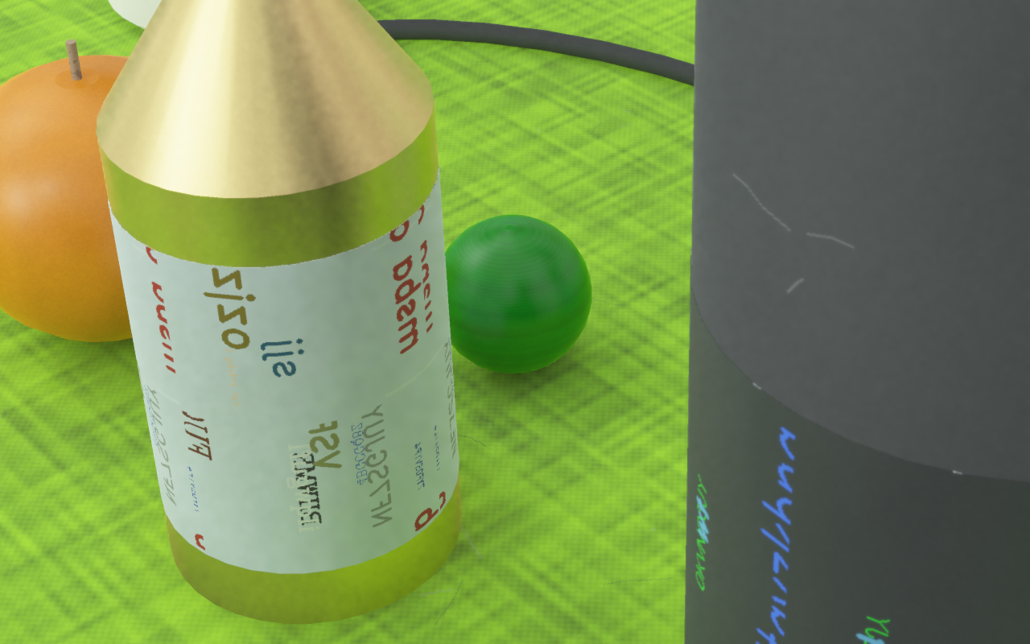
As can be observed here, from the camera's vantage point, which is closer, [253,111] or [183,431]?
[253,111]

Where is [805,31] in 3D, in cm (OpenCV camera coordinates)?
(3.2, -3.2, 22.4)

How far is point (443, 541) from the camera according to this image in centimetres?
45.9

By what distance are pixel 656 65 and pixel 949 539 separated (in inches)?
15.87

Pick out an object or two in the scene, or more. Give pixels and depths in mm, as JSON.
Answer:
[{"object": "ball", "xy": [516, 294], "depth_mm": 493}]

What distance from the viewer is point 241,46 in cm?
38.2

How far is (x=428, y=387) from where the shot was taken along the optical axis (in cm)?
43.2

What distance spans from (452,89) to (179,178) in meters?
0.26

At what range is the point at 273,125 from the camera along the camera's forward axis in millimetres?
383

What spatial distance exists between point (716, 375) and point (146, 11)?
43.9cm

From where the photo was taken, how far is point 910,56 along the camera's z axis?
0.22 metres

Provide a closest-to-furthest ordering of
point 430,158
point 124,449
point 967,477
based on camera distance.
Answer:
point 967,477 < point 430,158 < point 124,449

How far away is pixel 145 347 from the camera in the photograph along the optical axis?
1.384ft

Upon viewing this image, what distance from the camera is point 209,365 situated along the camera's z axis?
409mm

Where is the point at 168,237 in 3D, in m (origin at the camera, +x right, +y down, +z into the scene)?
(-0.067, -0.016, 0.394)

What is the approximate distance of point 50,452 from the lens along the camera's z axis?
500mm

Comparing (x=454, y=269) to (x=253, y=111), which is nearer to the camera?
(x=253, y=111)

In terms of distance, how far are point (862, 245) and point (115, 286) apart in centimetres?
30.1
